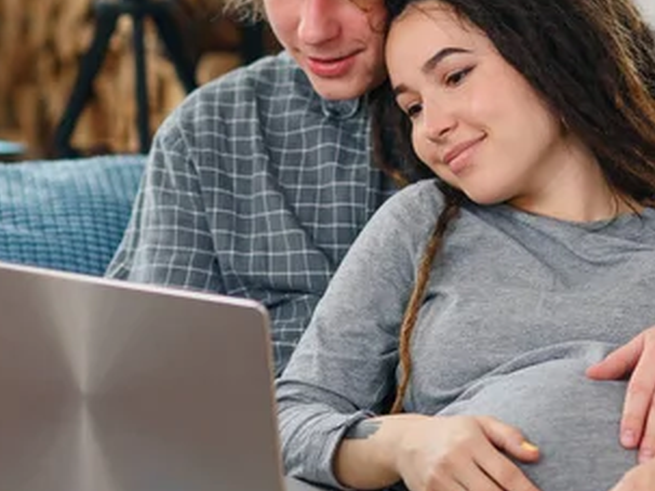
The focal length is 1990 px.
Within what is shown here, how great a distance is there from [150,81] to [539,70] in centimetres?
210

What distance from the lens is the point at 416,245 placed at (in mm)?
1699

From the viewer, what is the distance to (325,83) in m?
1.84

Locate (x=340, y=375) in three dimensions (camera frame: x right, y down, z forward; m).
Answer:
(0.01, 0.11, 1.65)

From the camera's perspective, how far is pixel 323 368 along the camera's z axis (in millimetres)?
1652

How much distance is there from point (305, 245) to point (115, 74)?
1948 mm

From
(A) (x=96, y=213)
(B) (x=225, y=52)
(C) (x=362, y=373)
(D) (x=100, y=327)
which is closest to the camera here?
(D) (x=100, y=327)

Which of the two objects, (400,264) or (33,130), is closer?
(400,264)

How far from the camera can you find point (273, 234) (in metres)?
1.92

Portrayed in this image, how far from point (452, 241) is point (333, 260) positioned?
0.24 metres

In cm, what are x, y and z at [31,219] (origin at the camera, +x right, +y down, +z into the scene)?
(-33, -3, 218)

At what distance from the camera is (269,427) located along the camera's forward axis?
4.39 feet

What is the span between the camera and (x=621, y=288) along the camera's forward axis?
165 centimetres

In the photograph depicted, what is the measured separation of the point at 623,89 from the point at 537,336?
24cm

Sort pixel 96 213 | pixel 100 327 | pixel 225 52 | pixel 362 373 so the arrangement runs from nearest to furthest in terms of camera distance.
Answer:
1. pixel 100 327
2. pixel 362 373
3. pixel 96 213
4. pixel 225 52

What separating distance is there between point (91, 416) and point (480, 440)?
0.95 feet

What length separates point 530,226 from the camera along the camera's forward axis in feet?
5.62

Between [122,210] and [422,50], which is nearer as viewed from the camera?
[422,50]

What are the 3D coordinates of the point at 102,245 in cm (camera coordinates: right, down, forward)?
(-25, 0, 219)

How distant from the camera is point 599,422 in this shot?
1531mm

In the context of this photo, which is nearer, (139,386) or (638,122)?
(139,386)

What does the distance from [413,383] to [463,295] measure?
0.28 feet

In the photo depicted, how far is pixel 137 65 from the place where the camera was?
3.34 metres
